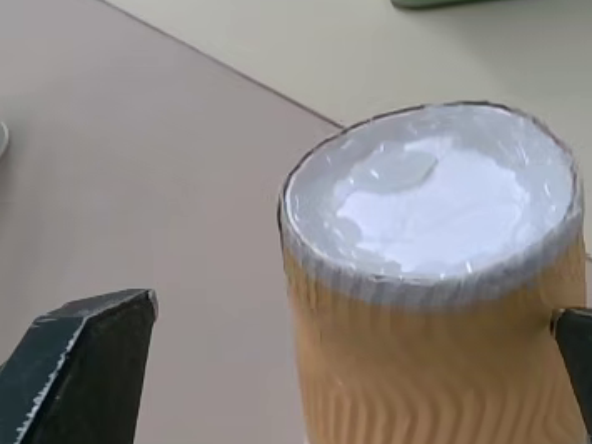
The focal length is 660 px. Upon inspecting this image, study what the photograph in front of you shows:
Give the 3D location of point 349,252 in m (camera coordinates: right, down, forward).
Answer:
(0.009, 0.005, 0.107)

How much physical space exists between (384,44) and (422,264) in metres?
0.26

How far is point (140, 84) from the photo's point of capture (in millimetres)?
345

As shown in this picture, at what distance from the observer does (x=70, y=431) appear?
0.07 meters

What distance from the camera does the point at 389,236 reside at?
0.11m

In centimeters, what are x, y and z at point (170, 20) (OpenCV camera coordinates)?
(-7.4, -11.9, 40.3)

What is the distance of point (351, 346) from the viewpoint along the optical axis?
0.372ft

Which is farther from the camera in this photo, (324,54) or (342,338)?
(324,54)

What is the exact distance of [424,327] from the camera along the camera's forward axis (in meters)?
0.10

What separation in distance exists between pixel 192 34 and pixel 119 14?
0.07m

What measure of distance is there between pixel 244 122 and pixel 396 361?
0.21 m

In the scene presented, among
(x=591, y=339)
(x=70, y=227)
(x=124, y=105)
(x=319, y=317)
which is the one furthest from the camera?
(x=124, y=105)

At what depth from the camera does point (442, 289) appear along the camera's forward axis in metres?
0.10

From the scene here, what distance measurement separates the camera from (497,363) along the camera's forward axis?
0.11 metres

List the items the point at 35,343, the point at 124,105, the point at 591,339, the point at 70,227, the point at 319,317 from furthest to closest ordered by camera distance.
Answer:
the point at 124,105
the point at 70,227
the point at 319,317
the point at 591,339
the point at 35,343

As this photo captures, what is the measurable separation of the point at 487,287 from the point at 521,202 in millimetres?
18

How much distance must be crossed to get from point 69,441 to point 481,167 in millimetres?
85

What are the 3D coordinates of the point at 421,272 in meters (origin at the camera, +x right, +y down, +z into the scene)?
(0.019, 0.008, 0.101)

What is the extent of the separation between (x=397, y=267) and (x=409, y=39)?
263mm

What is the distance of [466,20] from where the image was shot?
0.35m

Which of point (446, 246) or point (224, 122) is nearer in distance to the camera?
point (446, 246)

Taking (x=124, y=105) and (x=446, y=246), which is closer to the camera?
(x=446, y=246)

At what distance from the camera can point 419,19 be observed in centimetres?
35.8
